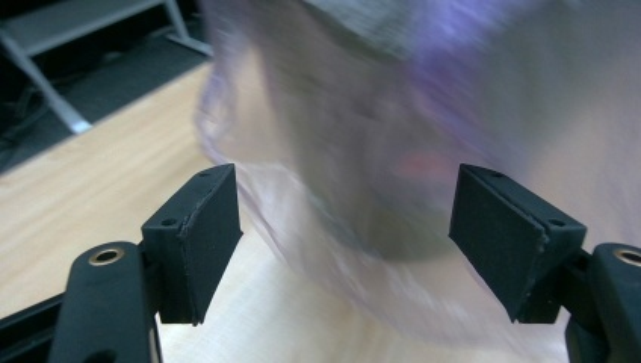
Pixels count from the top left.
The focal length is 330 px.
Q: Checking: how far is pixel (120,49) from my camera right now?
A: 186.8cm.
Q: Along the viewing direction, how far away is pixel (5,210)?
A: 29.3cm.
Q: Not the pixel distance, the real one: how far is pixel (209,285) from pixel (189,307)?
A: 0.9cm.
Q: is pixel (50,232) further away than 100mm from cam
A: Yep.
